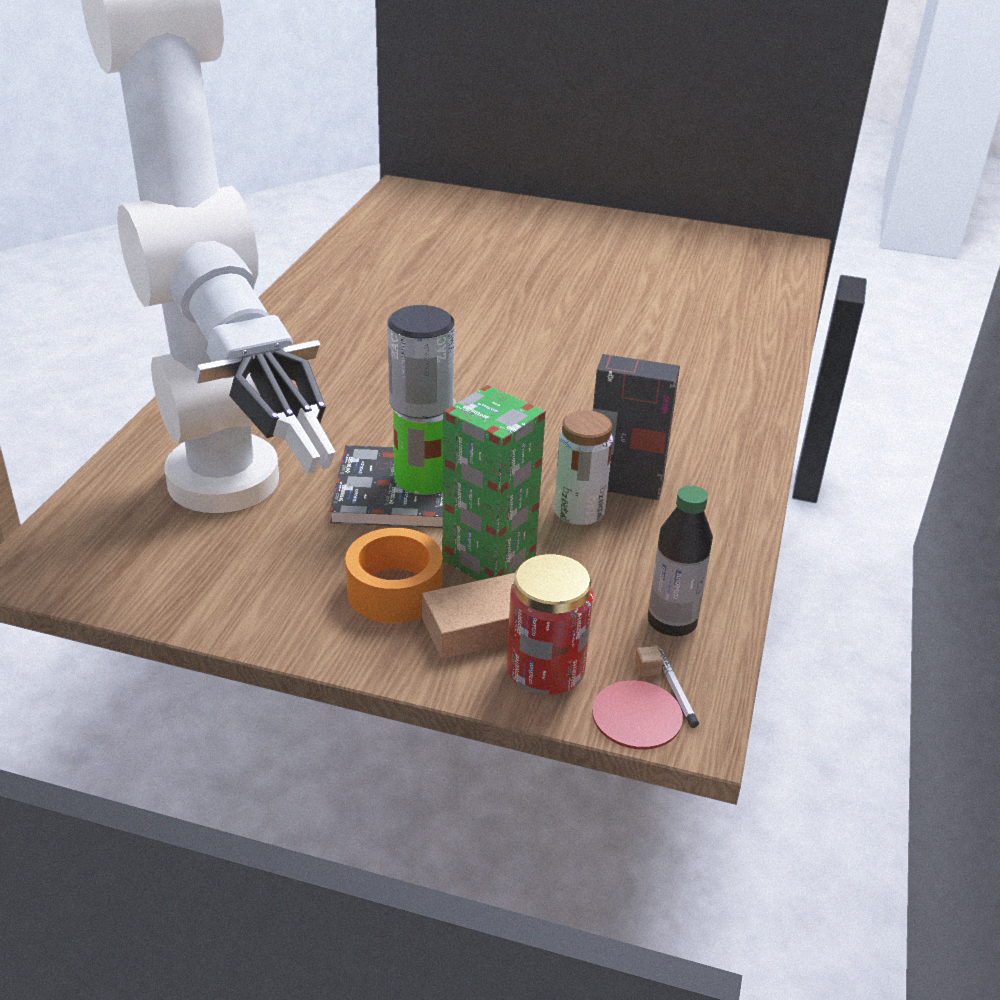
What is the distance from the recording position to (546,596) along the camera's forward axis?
1.104 m

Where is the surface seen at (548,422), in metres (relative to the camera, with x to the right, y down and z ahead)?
(0.065, -0.104, 1.579)

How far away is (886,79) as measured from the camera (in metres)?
4.585

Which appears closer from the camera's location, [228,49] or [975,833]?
[975,833]

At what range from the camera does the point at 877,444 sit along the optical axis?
2.741 meters

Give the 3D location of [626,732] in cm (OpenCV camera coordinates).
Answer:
(12.1, 22.2, 113.0)

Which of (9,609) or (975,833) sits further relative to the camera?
(975,833)

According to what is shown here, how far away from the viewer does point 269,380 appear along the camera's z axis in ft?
3.589

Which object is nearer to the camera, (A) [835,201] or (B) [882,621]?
(A) [835,201]

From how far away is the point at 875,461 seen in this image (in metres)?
2.683

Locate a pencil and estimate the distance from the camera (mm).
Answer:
(678, 691), 1169 mm

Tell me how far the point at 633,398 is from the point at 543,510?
173 millimetres

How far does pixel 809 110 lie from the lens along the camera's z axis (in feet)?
6.524

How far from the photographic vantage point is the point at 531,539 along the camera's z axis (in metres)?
1.313

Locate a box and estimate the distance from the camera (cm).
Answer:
(491, 483), 121.9 cm

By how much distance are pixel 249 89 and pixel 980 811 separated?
308.1 cm

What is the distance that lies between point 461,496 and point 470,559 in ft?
0.263

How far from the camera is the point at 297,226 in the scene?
3623 millimetres

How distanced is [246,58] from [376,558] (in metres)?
2.757
